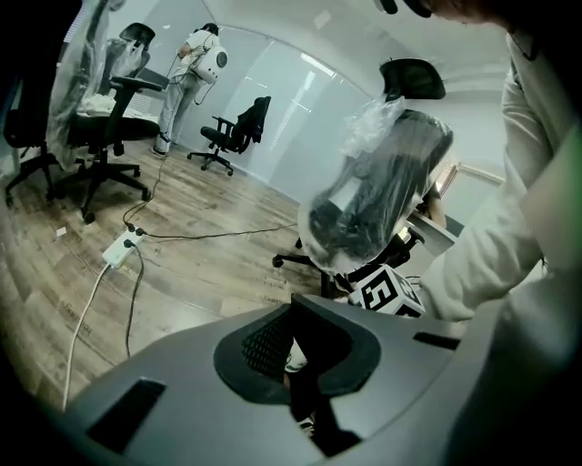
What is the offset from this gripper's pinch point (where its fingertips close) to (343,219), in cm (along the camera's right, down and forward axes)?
(20.0, -9.7, 42.4)

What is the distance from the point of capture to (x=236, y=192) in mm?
1387

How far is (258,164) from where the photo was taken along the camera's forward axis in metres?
2.080

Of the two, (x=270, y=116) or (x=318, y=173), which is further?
(x=318, y=173)

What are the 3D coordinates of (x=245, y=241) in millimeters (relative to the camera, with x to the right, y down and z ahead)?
(-300, 72, 849)

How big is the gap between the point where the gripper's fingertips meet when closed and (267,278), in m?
0.648

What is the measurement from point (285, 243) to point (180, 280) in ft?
2.518

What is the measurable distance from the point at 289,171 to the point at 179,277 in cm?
214.4

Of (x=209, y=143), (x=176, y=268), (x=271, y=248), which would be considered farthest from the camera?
(x=209, y=143)

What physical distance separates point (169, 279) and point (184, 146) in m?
2.523

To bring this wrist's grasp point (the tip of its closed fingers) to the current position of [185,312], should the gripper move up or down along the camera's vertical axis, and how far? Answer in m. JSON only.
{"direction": "down", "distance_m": 0.232}

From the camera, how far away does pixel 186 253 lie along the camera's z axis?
1.786 feet

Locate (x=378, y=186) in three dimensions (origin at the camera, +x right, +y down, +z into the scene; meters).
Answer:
(0.322, -0.165, 0.447)

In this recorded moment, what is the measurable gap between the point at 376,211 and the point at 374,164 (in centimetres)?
18.4

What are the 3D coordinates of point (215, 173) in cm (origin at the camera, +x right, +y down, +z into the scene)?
(-94.6, -71.2, 150.8)

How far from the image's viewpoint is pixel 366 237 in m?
0.477

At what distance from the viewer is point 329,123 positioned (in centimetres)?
183.4

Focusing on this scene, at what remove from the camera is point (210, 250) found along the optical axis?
640 millimetres

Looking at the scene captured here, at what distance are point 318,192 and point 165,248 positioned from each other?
2.571ft

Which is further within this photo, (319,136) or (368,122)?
(319,136)

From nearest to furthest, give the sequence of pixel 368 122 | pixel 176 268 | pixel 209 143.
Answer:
pixel 368 122
pixel 176 268
pixel 209 143

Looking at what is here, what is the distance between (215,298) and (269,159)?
2.130 m

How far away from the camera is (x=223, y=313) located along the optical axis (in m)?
0.442

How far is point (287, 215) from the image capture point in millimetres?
1639

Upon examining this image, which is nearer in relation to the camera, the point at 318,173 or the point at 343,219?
the point at 343,219

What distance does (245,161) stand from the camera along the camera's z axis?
203.4 cm

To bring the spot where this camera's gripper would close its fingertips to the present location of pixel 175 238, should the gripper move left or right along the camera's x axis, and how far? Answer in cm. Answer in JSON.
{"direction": "left", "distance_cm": 58.7}
